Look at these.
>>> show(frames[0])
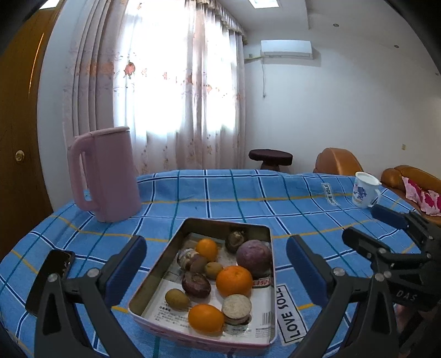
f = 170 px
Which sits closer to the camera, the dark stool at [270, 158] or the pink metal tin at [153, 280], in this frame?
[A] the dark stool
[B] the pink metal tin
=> [B]
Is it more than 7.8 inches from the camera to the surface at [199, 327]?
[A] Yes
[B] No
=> [B]
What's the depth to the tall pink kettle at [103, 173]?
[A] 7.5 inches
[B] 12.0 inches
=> [B]
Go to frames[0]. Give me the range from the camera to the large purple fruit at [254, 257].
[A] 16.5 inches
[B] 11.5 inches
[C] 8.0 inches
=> [C]
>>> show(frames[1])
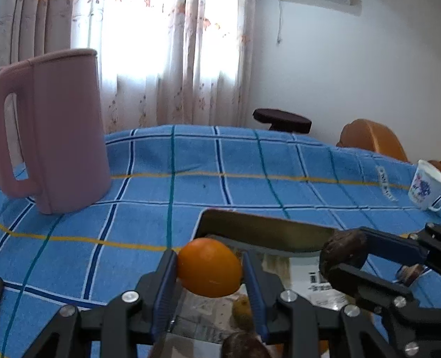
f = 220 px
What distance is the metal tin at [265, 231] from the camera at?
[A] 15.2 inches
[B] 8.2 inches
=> [B]
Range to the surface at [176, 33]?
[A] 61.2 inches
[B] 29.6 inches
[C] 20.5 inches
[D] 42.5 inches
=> [D]
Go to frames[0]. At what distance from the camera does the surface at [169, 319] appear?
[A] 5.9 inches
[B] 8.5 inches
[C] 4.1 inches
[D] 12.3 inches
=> [A]
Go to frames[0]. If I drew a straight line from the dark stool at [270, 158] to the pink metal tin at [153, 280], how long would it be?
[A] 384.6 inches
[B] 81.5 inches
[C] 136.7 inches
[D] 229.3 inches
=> [B]
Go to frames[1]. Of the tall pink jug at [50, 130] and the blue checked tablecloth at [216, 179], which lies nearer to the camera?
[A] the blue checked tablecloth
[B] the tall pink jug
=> [B]
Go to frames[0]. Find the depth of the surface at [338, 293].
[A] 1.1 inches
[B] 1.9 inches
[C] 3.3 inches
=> [B]
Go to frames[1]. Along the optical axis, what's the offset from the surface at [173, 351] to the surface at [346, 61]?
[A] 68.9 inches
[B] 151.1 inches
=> [A]
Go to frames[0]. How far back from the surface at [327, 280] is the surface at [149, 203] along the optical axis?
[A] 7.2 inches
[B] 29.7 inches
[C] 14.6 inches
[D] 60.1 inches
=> [C]
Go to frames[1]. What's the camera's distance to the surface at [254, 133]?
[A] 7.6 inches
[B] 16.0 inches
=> [B]
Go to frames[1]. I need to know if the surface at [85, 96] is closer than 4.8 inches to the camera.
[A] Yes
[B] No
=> [B]
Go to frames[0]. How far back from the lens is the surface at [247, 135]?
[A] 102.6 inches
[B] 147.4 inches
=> [A]
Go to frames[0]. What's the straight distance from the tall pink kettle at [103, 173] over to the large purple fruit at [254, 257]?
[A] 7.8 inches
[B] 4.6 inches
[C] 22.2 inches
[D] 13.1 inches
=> [D]
